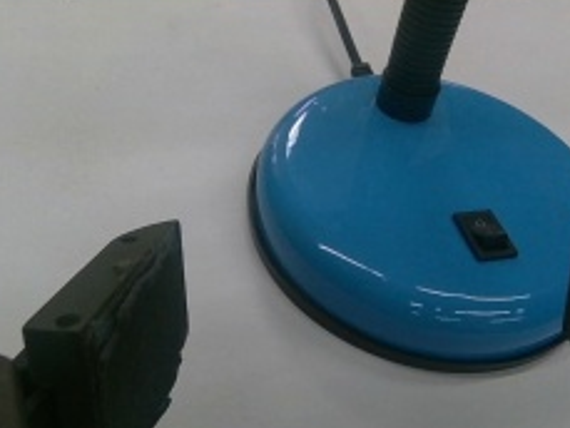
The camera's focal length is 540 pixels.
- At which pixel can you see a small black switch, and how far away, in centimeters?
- (484, 235), 17.9 centimeters
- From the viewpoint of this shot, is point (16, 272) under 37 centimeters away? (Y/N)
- Y
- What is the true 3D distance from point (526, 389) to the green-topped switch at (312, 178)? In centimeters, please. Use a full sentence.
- I don't see any green-topped switch in this image.
